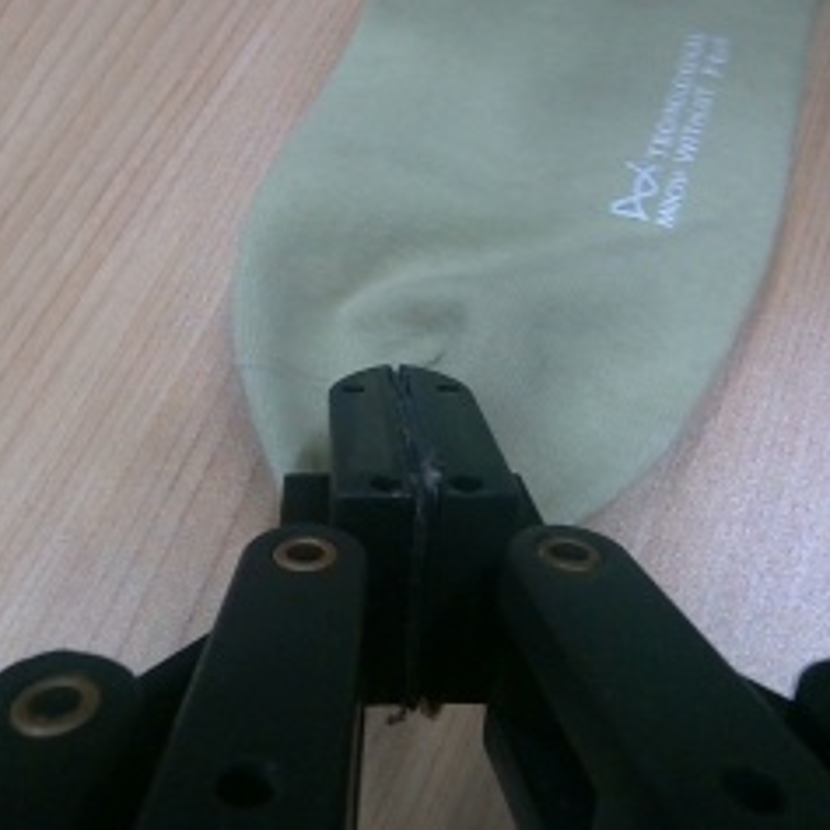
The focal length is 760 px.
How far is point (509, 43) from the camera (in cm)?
13.4
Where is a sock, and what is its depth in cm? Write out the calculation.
Location: (516, 215)
Opposite edges: (268, 182), (761, 268)
Apparent span = √((761 − 268)² + (268 − 182)²) = 500 px
Actual span ≈ 7.8 cm
Distance from the camera = focal length × actual span ÷ apparent span = 760 × 7.8 ÷ 500 = 11.9 cm
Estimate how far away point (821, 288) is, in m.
0.115
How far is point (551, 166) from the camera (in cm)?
11.6
